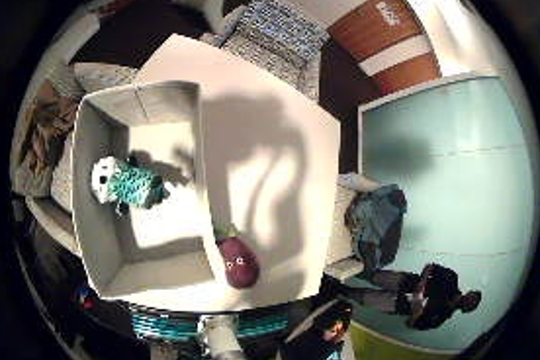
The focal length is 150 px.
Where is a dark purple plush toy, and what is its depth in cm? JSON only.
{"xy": [241, 267], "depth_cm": 29.5}
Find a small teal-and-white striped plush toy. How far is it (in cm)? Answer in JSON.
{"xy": [143, 192], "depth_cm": 19.4}
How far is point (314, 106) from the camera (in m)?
0.569
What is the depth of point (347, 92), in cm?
238.5
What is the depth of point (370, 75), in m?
3.168
